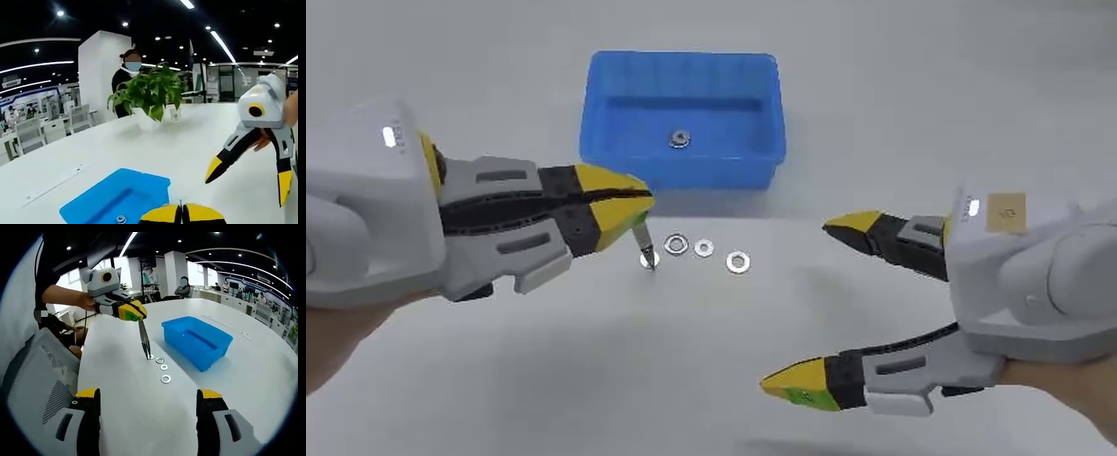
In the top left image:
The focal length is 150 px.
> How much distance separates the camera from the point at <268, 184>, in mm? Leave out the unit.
211
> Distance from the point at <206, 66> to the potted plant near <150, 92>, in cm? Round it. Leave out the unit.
531
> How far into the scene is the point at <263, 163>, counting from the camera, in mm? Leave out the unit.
291
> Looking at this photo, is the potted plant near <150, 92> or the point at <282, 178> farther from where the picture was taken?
potted plant near <150, 92>
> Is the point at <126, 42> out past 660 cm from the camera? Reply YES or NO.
NO.
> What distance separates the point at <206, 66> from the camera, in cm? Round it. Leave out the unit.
528
